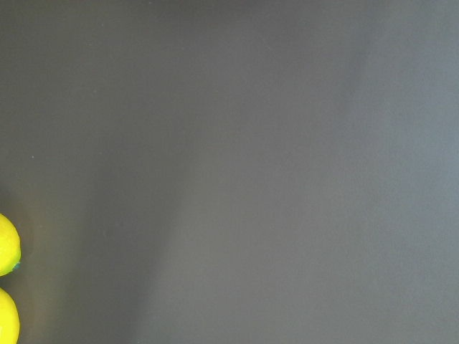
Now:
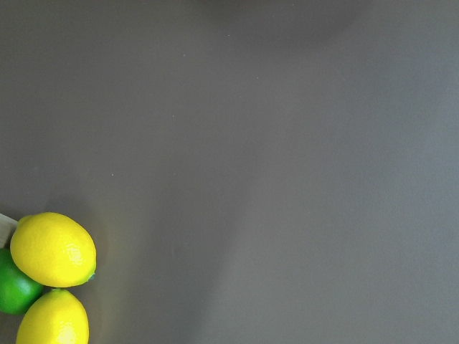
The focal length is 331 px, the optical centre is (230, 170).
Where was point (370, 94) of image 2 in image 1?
[297, 62]
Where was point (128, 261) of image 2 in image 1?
[58, 247]
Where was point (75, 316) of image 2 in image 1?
[3, 310]
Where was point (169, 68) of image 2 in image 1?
[87, 39]
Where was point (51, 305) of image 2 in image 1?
out of view
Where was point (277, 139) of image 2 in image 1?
[207, 111]
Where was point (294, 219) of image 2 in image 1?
[228, 192]
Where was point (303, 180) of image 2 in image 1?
[235, 152]
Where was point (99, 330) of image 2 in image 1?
[32, 320]
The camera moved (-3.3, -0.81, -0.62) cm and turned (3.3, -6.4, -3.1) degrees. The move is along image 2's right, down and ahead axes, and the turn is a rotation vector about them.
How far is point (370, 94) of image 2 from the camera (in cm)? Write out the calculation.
Same point in image 1: (297, 62)
Lens distortion: small
Corrected for the turn = (297, 62) rotated by (-3.3, 6.4, 3.1) degrees = (340, 85)
Parallax in x = 340 - 370 = -30 px
Pixels from centre = 340 - 230 = 110 px
Depth = (focal length * move right - pixels from centre * move ahead) / parallax = (331 * (-3.3) - 110 * (-0.62)) / (-30) = (-1092.3 - (-68.2)) / (-30) = -1024.1 / (-30) = 34.1 cm
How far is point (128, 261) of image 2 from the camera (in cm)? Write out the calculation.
Same point in image 1: (58, 247)
Lens distortion: small
Corrected for the turn = (58, 247) rotated by (-3.3, 6.4, 3.1) degrees = (96, 255)
Parallax in x = 96 - 128 = -32 px
Pixels from centre = 96 - 230 = -134 px
Depth = (focal length * move right - pixels from centre * move ahead) / parallax = (331 * (-3.3) - (-134) * (-0.62)) / (-32) = (-1092.3 - 83.08) / (-32) = -1175.38 / (-32) = 36.7 cm
